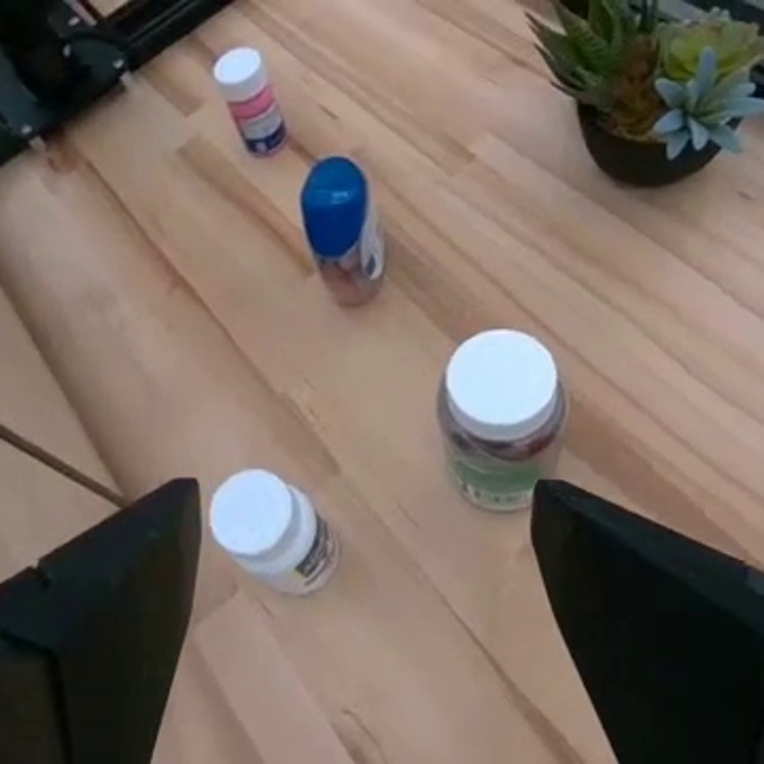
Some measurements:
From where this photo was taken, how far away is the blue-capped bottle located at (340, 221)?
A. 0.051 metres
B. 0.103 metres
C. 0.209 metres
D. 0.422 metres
D. 0.422 metres

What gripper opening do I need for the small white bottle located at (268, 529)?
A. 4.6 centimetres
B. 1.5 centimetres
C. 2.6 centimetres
A. 4.6 centimetres

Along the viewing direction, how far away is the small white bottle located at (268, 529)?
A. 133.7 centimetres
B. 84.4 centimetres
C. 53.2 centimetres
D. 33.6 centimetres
D. 33.6 centimetres

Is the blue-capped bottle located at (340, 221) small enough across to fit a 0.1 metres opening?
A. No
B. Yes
B. Yes

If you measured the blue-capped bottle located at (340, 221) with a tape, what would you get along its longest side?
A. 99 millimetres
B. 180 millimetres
A. 99 millimetres

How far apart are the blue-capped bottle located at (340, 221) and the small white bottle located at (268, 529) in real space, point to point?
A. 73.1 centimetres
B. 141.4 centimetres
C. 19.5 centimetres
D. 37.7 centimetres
C. 19.5 centimetres

